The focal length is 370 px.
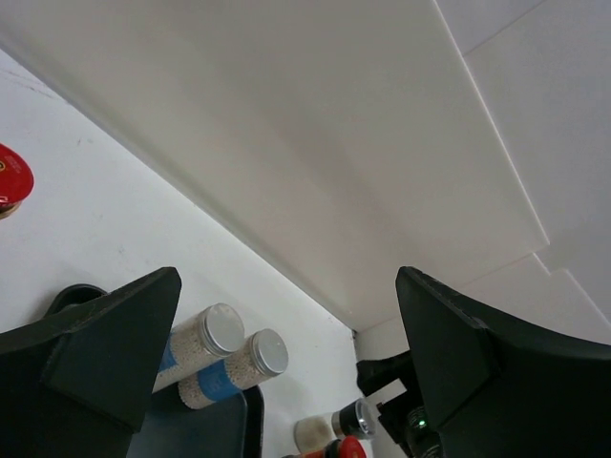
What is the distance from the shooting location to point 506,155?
72.8 cm

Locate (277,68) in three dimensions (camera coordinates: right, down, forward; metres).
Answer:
(-0.035, -0.273, 0.608)

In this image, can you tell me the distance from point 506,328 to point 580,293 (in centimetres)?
92.1

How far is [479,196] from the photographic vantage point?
30.99 inches

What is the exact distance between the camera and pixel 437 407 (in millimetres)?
107

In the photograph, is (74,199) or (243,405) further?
(243,405)

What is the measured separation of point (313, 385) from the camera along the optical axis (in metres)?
0.76

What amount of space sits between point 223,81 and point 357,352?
79.1 cm

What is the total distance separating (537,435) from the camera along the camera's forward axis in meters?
0.07

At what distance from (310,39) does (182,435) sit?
1.956ft

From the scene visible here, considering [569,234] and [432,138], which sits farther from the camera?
[569,234]

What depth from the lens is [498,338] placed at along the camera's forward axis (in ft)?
0.25

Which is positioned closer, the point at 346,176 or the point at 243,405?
the point at 243,405

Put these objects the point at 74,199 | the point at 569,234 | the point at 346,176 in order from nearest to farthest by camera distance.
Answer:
the point at 74,199 < the point at 346,176 < the point at 569,234

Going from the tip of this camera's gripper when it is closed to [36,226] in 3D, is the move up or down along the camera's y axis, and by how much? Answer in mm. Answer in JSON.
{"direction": "up", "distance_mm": 26}

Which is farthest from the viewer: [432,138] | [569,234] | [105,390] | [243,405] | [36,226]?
[569,234]

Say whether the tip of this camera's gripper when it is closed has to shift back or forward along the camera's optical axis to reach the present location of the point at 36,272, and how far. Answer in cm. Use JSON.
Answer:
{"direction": "forward", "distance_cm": 27.5}

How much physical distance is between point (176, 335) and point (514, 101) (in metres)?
0.69

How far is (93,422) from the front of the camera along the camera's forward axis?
89 mm

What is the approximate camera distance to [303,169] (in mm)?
738

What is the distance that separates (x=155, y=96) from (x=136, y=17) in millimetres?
122

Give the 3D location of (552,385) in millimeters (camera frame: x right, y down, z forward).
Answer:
(40, 24, 58)

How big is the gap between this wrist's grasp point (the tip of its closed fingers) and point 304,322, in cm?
73.4

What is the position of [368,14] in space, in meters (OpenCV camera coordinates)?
(0.105, -0.333, 0.560)

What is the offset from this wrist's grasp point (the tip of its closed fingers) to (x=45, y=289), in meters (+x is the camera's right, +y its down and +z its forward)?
(-0.286, 0.047, 0.273)

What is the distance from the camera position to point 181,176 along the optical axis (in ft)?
2.42

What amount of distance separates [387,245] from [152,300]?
2.621ft
